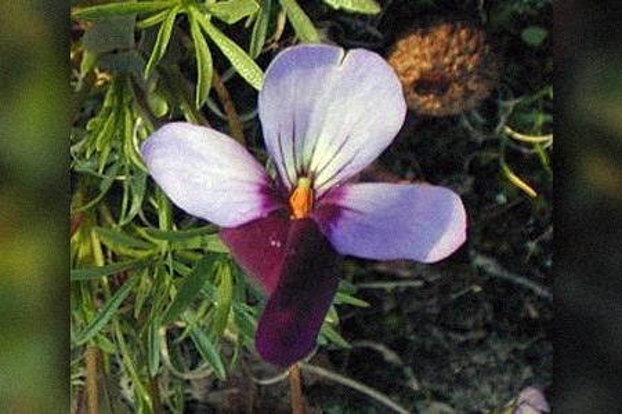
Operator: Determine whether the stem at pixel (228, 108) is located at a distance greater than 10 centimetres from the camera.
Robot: yes
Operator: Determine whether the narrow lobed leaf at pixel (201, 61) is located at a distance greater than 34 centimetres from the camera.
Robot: no
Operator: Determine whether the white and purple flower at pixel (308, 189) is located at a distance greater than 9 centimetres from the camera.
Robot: yes
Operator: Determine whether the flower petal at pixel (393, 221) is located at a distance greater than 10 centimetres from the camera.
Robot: yes
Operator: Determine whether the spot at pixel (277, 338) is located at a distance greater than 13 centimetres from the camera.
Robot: yes
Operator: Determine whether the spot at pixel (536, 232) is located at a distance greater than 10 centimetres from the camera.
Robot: yes
